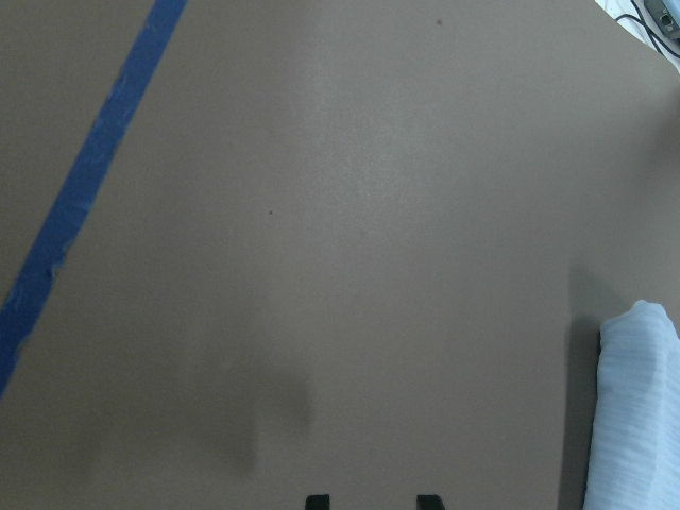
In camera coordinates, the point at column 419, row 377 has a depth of nine inches.
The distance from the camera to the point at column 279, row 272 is eight inches.
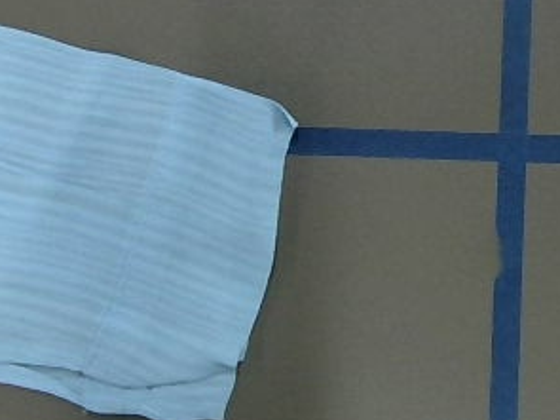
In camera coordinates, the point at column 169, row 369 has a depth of thirteen inches.
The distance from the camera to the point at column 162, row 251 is thirteen inches.
